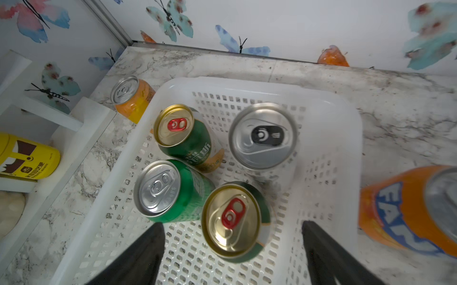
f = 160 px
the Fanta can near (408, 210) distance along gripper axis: 24 millimetres
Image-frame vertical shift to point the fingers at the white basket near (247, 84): Up
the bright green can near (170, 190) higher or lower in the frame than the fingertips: Higher
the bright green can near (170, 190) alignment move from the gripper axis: Left: 61 millimetres, then down: 26 millimetres
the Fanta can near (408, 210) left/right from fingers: Right: 134 millimetres
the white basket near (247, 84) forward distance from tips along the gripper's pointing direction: 155 millimetres
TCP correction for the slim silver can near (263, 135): Right: 25 millimetres, then up: 37 millimetres
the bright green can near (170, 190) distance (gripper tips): 90 millimetres
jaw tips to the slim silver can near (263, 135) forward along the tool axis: 49 millimetres
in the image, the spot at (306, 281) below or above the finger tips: Below
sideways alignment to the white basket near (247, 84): Right: 21 millimetres
